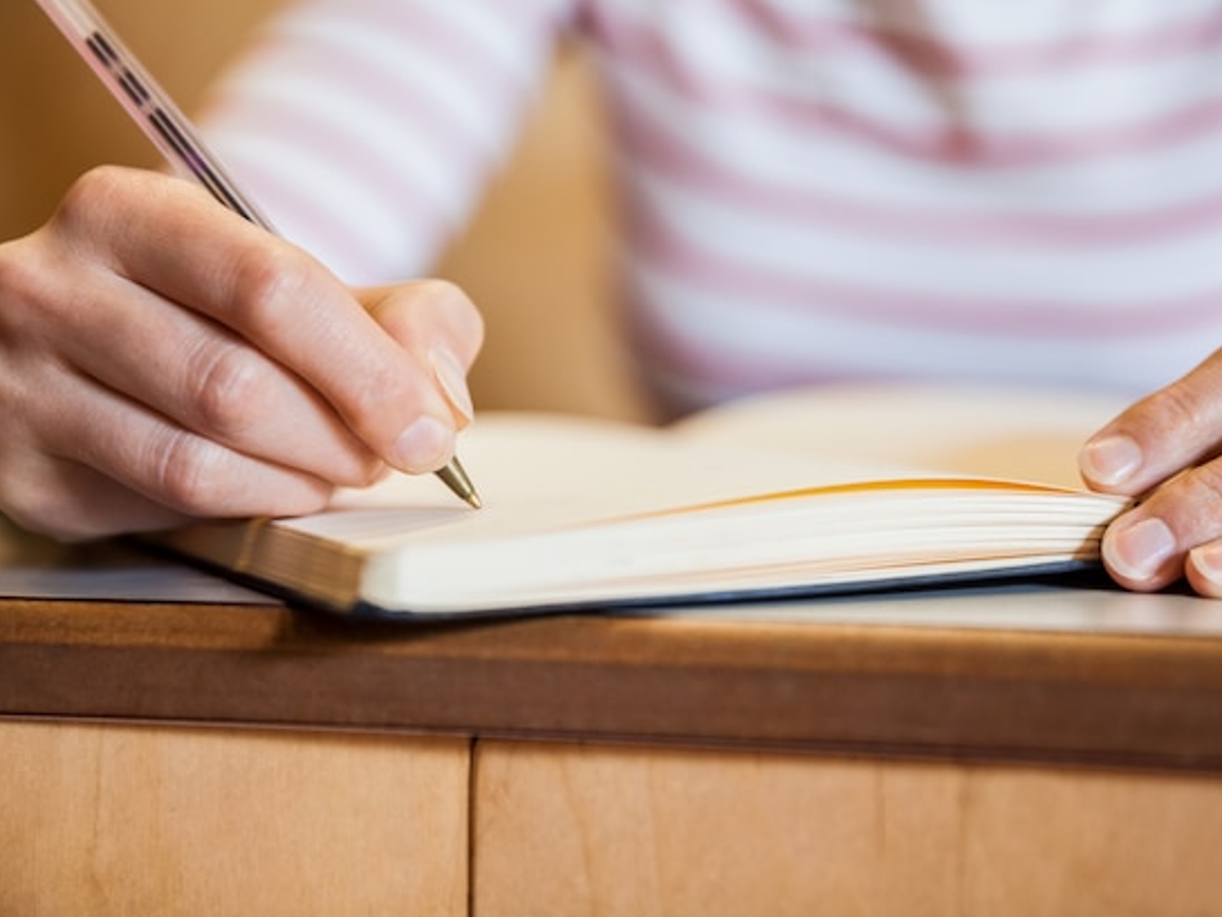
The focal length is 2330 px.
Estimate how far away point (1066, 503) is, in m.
0.464
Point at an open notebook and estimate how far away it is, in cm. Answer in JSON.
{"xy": [702, 510], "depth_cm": 43.8}
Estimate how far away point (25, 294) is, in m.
0.483
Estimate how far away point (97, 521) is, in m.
0.512
